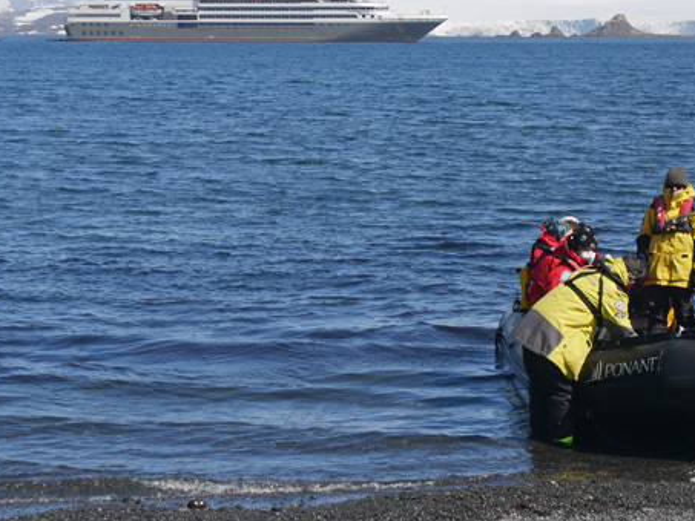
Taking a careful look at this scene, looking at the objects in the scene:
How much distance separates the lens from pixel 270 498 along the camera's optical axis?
863 cm

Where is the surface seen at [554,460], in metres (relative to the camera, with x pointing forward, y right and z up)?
(9.48, 1.63, -1.57)

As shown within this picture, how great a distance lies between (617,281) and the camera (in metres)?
9.22

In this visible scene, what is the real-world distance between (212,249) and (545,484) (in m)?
11.4

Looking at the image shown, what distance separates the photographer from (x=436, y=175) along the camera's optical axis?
92.2 ft

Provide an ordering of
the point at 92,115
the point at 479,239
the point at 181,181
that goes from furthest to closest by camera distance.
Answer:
the point at 92,115
the point at 181,181
the point at 479,239

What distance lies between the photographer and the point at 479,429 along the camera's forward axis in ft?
33.9

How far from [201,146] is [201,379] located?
78.1ft

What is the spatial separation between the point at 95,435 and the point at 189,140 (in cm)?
2714

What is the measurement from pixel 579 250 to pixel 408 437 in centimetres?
213

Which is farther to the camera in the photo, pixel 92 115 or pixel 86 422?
pixel 92 115

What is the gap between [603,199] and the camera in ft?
78.3

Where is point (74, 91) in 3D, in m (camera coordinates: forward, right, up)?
(61.73, -13.73, 8.56)

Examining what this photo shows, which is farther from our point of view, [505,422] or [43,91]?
[43,91]

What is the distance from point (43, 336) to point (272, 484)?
551 centimetres

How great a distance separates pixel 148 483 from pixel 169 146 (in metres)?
27.0

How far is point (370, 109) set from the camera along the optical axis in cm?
4970

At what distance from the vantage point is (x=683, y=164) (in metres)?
29.8

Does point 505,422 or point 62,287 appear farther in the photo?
point 62,287

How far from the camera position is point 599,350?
31.6ft

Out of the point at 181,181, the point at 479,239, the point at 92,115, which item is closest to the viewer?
the point at 479,239

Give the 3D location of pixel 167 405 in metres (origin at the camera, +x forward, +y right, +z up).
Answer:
(11.19, -1.62, -1.31)

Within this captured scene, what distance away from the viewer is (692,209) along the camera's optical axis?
10.3 m
